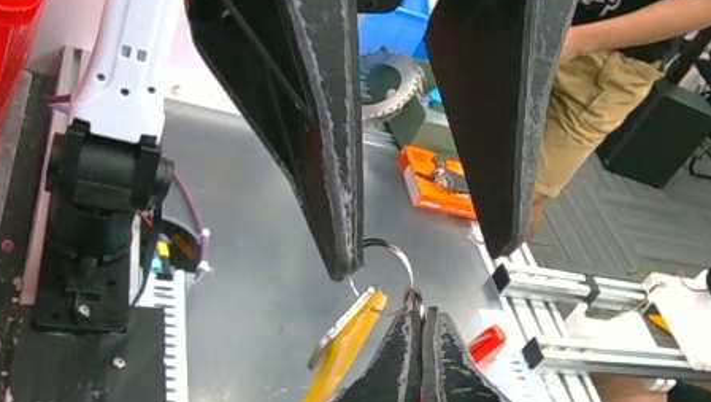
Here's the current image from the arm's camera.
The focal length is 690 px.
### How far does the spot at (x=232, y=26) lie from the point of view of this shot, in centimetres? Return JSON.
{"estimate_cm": 17.5}

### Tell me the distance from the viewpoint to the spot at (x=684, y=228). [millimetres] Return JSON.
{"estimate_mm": 3030}

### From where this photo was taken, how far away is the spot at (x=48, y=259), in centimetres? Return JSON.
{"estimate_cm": 60.3}

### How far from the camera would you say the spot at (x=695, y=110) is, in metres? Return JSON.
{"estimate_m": 3.034}

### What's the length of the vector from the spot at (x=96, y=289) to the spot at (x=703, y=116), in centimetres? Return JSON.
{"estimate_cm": 310.4}

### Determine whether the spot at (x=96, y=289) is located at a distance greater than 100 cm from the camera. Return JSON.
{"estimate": false}

